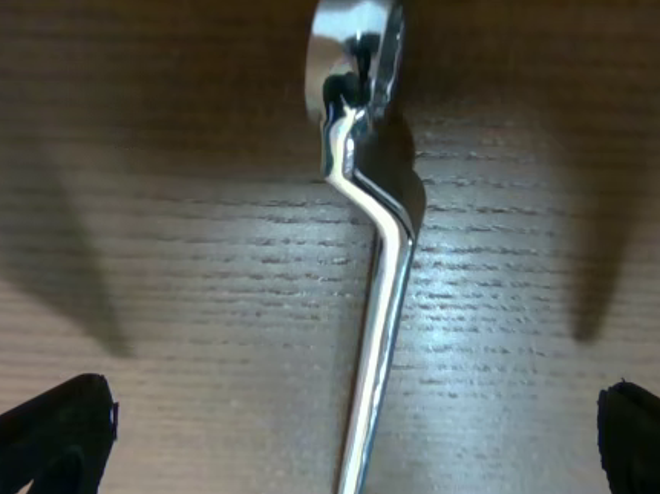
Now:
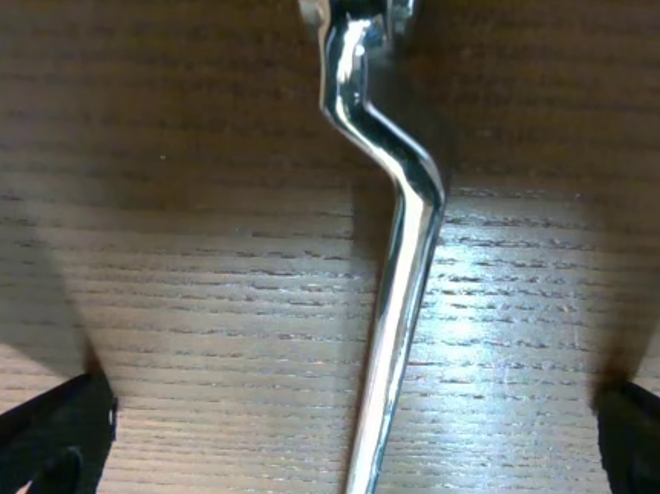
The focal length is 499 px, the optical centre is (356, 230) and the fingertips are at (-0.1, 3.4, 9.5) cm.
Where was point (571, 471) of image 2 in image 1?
[537, 462]
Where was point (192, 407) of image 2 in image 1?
[206, 408]
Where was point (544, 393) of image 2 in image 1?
[509, 392]
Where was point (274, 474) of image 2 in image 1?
[276, 468]
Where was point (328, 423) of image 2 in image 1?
[324, 421]
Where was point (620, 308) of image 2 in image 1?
[568, 319]
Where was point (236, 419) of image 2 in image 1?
[244, 418]
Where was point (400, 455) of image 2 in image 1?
[387, 448]
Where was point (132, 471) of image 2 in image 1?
[147, 466]
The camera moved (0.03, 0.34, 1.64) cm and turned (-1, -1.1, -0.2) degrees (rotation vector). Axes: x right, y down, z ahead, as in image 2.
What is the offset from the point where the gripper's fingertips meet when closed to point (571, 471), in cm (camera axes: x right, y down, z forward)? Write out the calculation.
Match in image 1: (537, 462)
Lens distortion: small
With the camera's turn undone = (537, 462) rotated by (1, 1.1, 0.2) degrees = (546, 454)
Parallax in x = 546 - 571 = -25 px
Pixels from centre = 546 - 356 = 190 px
Depth = (focal length × move right - pixels from centre × move ahead) / parallax = (499 × 0.03 - 190 × 1.64) / (-25) = (14.97 - 311.6) / (-25) = -296.63 / (-25) = 11.9 cm
Right of the camera = (x - centre x) × depth / focal length = (571 - 356) × 11.9 / 499 = 5.1 cm
Down from the camera = (y - centre y) × depth / focal length = (471 - 230) × 11.9 / 499 = 5.7 cm
Offset = (right, down, depth) - fingertips = (5.1, 5.7, 11.9) - (-0.1, 3.4, 9.5) = (5.2, 2.3, 2.4) cm
Between the fingers? no
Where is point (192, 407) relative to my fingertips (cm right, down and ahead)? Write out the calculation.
Match in image 1: (206, 408)
Lens distortion: small
With the camera's turn undone = (206, 408) rotated by (1, 1.1, 0.2) degrees = (217, 397)
Parallax in x = 217 - 192 = 25 px
Pixels from centre = 217 - 356 = -139 px
Depth = (focal length × move right - pixels from centre × move ahead) / parallax = (499 × 0.03 - (-139) × 1.64) / 25 = (14.97 - (-227.96)) / 25 = 242.93 / 25 = 9.7 cm
Right of the camera = (x - centre x) × depth / focal length = (192 - 356) × 9.7 / 499 = -3.2 cm
Down from the camera = (y - centre y) × depth / focal length = (407 - 230) × 9.7 / 499 = 3.4 cm
Offset = (right, down, depth) - fingertips = (-3.2, 3.4, 9.7) - (-0.1, 3.4, 9.5) = (-3.1, 0.0, 0.2) cm
Between the fingers? maybe
